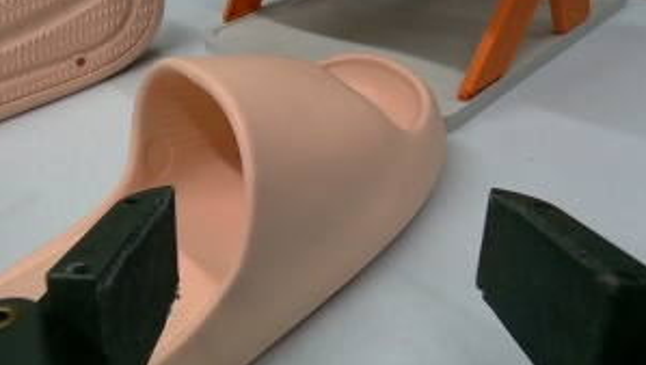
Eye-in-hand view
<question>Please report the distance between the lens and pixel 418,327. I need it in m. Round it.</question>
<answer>approx. 0.17 metres</answer>
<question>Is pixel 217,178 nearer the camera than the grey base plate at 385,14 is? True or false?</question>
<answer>true</answer>
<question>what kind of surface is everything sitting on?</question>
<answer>a plain white surface</answer>
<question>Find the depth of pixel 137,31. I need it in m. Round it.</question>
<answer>approx. 0.36 metres</answer>
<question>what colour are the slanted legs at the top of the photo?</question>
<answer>orange</answer>
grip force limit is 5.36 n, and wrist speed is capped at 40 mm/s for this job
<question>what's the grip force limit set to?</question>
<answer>5.36 n</answer>
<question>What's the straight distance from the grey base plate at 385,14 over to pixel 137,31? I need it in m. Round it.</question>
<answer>approx. 0.20 metres</answer>
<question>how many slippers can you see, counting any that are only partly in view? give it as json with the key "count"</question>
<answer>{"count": 2}</answer>
